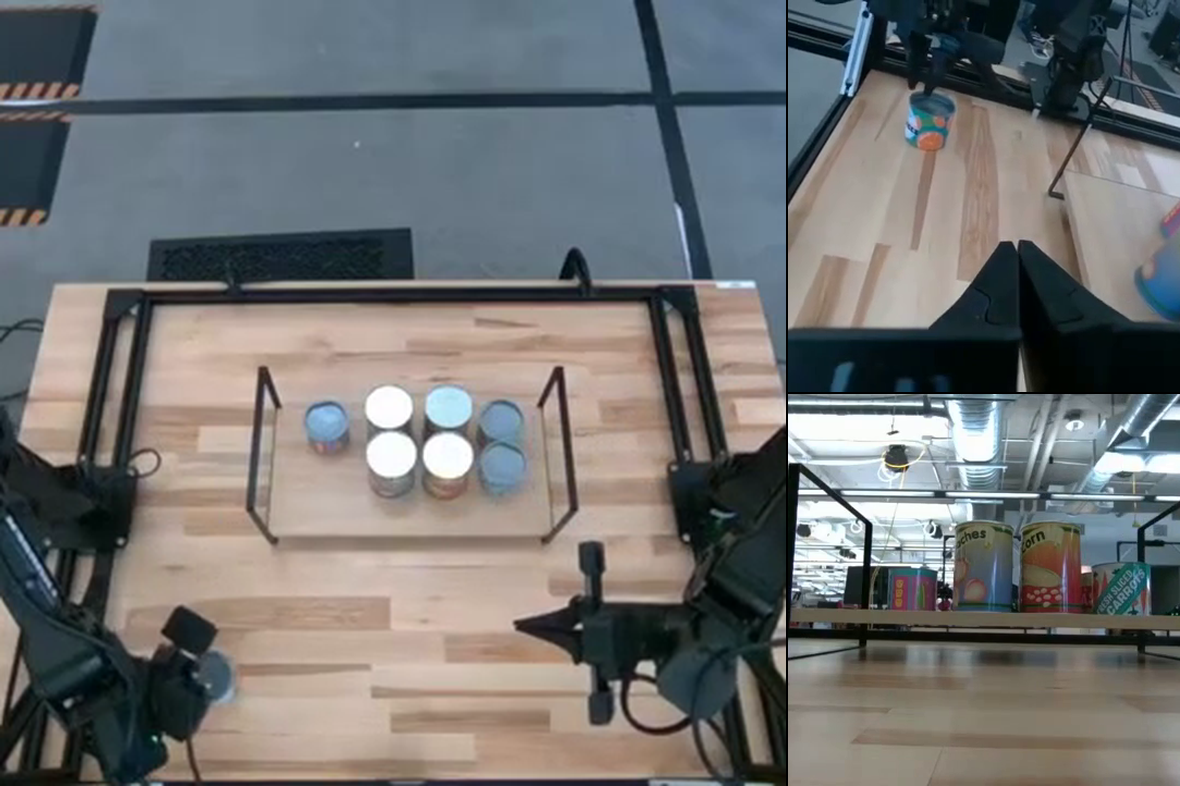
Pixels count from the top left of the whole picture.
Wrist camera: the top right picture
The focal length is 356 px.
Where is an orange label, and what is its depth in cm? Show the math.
Location: (931, 120)
Opposite edges: (924, 150), (934, 91)
Span in pixels = sqrt((934 - 924)^2 + (150 - 91)^2) = 60 px
Actual span: about 8.5 cm
Distance = focal length * actual span / span in pixels = 356 * 8.5 / 60 = 50.4 cm
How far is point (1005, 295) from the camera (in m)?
0.070
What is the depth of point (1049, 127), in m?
0.651
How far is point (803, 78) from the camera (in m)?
2.038
